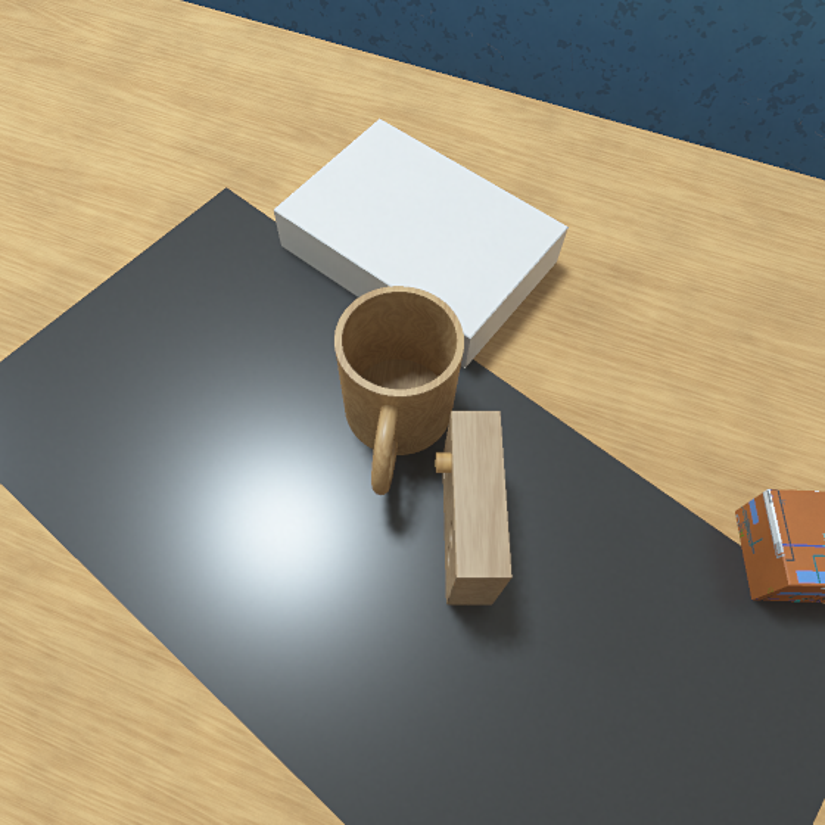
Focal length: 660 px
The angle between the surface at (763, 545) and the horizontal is 90°.
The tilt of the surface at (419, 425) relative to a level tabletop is 90°.
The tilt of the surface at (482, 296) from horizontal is 0°.
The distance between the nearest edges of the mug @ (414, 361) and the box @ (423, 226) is 1.5 cm.
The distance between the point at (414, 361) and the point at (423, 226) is 9.8 cm.
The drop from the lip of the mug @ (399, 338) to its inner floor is 7.7 cm.
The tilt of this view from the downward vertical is 26°.
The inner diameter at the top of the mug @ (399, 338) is 6.6 cm.
